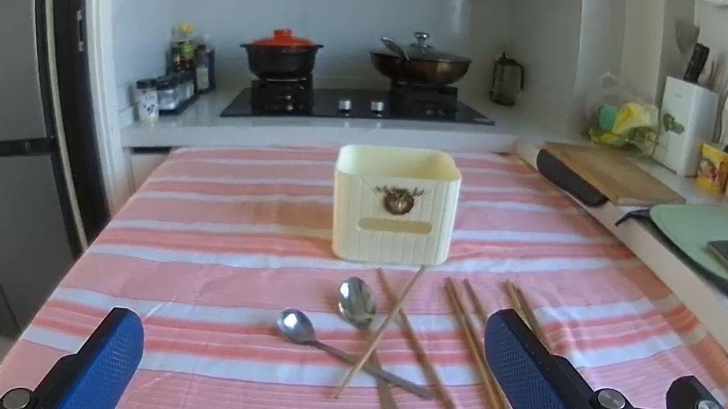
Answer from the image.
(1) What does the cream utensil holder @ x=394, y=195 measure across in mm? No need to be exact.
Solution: About 157mm, judging by the image.
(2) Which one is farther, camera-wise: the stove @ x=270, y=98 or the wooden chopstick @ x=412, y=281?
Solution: The stove lies farther out.
